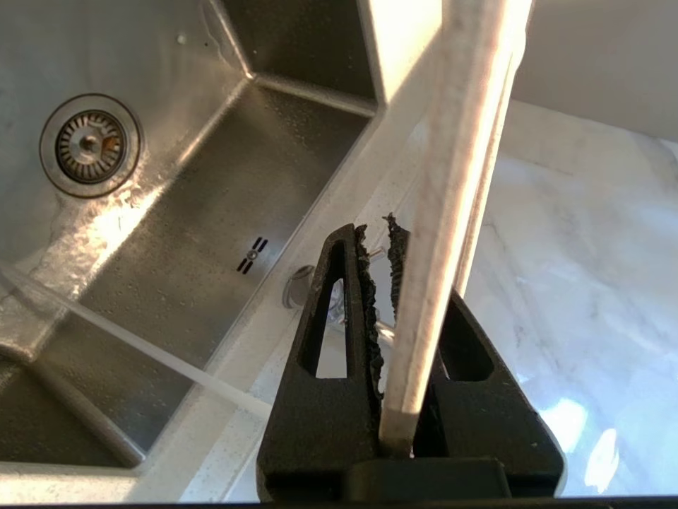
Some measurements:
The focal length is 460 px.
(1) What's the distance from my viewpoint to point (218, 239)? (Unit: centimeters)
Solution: Depth: 55.1 centimeters.
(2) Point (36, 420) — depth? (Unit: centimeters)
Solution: The depth is 40.9 centimeters.
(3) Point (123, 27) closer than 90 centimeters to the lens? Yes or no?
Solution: yes
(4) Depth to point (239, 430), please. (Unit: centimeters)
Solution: Approximately 51.8 centimeters.
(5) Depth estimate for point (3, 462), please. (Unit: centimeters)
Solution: 31.3 centimeters.
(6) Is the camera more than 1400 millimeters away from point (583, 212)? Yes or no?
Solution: no
